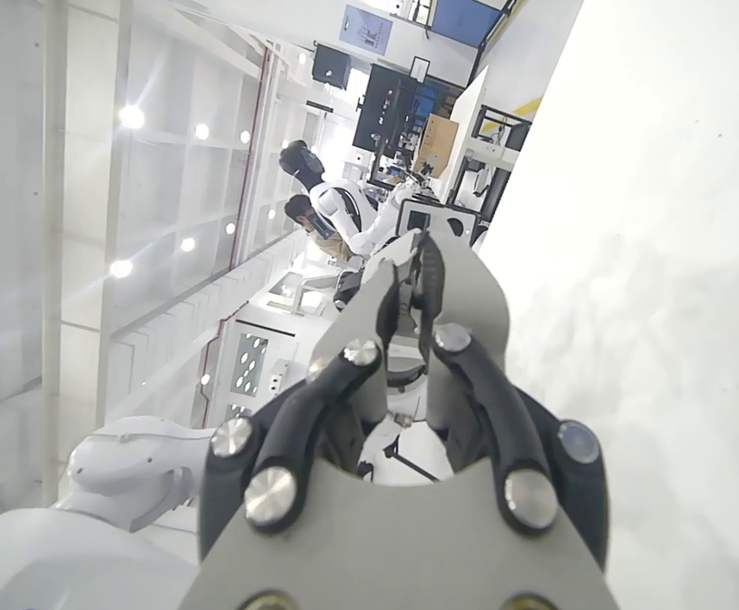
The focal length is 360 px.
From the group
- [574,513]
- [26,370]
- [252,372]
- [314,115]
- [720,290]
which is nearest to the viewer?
[574,513]

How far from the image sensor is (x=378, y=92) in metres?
3.21

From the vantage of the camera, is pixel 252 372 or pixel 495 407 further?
pixel 252 372

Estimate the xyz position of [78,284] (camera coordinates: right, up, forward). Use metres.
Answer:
(-2.755, 0.235, 3.620)

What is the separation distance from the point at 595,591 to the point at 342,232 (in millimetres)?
1814

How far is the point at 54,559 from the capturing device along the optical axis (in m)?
0.35

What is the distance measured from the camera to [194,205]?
478.7 cm

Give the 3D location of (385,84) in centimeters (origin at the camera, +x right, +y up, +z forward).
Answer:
(19.3, 224.1, 316.7)

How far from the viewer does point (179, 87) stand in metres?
3.96

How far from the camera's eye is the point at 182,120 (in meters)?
4.14

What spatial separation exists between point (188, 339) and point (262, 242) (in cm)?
197.8

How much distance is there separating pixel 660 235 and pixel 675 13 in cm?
21.1

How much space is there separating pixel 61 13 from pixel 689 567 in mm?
4429

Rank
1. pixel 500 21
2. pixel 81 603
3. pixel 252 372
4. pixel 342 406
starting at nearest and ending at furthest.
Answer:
pixel 342 406, pixel 81 603, pixel 500 21, pixel 252 372

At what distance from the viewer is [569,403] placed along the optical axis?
0.895 ft

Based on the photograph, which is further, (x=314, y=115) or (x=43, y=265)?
(x=314, y=115)

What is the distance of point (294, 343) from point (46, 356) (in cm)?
283.2

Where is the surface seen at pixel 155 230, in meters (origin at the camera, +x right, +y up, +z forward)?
(-2.522, 0.935, 4.336)

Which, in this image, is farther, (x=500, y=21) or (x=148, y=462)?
(x=500, y=21)

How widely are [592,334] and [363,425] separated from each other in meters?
0.26

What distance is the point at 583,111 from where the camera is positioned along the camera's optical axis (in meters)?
0.35

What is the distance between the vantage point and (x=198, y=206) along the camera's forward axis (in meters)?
4.86

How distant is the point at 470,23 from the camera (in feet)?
10.82
